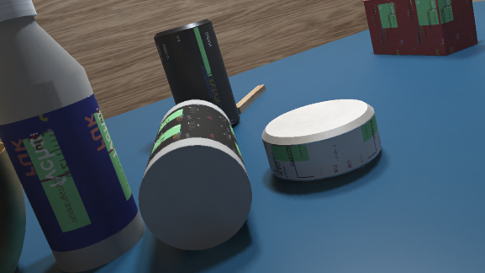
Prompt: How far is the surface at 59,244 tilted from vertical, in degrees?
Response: 0 degrees

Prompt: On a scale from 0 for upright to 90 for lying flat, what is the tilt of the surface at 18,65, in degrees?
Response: 26 degrees

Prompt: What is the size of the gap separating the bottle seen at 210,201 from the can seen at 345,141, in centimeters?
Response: 1.8 cm

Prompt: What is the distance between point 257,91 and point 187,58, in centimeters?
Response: 17.4 cm

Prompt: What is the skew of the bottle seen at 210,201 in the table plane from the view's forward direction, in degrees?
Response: 1 degree

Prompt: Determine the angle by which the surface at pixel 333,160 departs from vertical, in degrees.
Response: 0 degrees

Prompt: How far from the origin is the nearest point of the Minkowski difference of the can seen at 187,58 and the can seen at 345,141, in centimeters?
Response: 13.3 cm

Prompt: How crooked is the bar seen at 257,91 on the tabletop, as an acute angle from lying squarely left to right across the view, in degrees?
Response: 70 degrees

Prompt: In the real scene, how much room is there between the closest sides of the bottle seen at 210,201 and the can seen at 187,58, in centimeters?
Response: 3.8 cm

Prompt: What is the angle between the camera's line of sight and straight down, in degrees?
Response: 74 degrees

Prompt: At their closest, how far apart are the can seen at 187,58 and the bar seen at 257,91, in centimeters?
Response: 1.4 cm

